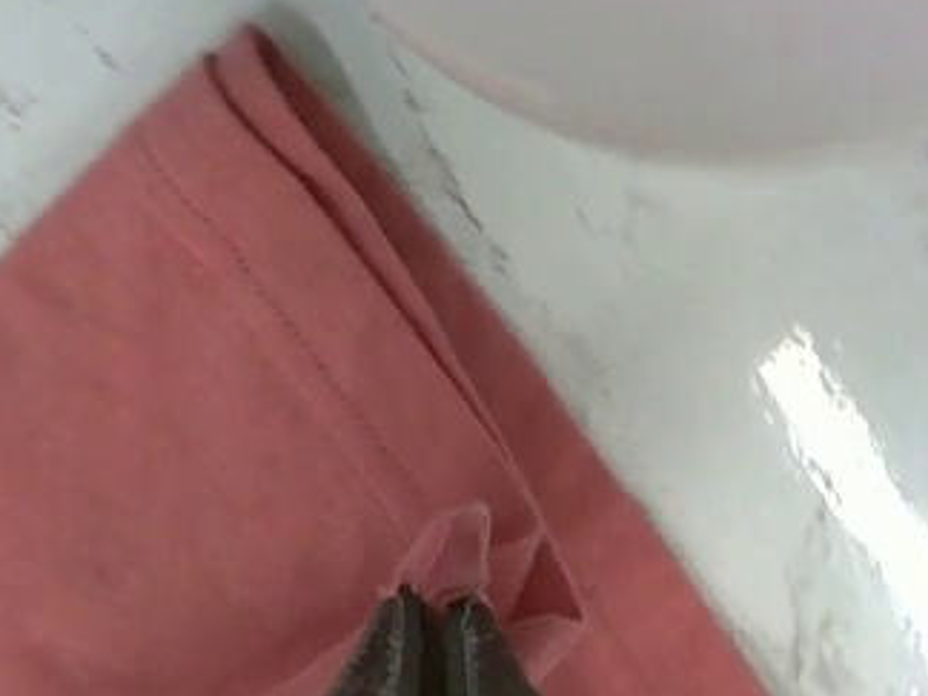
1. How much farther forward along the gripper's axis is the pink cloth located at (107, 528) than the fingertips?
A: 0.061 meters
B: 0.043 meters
B: 0.043 meters
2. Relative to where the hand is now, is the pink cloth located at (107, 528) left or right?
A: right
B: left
B: left
